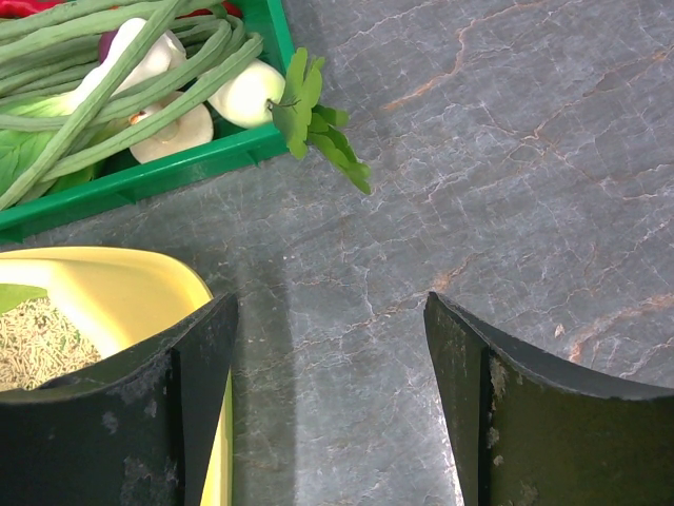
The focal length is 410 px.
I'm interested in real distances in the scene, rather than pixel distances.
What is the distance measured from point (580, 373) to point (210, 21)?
0.406 meters

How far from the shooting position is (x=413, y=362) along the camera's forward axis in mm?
330

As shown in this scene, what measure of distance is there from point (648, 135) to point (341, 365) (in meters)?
0.317

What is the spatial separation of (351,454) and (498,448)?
264 millimetres

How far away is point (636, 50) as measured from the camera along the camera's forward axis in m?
0.355

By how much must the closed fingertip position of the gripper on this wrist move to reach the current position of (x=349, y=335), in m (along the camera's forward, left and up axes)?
(0.193, -0.014, -0.050)

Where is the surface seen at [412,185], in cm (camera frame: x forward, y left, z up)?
(36.1, -6.8, 6.0)

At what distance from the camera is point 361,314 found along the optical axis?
34.4cm

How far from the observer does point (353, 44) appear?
399 mm

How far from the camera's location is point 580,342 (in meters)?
0.315

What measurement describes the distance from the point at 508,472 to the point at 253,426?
0.963ft

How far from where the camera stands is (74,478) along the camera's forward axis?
60 millimetres

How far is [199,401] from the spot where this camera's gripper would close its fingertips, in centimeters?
5.7

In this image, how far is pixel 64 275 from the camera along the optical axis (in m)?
0.221

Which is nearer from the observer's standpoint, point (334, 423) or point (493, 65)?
point (334, 423)

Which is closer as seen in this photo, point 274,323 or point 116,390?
point 116,390

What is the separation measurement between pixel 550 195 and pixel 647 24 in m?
0.180

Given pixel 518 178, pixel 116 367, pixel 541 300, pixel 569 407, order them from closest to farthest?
pixel 569 407 → pixel 116 367 → pixel 541 300 → pixel 518 178

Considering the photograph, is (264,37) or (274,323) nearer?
(274,323)

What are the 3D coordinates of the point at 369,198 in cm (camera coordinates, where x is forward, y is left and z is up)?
(36.4, -3.0, 4.8)

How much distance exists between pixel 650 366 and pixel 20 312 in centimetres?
53.2

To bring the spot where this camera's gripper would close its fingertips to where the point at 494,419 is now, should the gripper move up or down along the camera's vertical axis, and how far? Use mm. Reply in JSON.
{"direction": "down", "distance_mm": 18}

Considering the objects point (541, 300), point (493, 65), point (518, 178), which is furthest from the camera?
point (493, 65)

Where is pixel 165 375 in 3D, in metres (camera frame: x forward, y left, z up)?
(0.086, 0.036, -0.026)

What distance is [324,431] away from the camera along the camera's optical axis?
33.0 cm

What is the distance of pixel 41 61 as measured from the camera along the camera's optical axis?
379mm

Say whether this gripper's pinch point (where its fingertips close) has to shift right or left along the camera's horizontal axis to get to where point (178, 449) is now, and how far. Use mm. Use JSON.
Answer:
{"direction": "left", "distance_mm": 33}
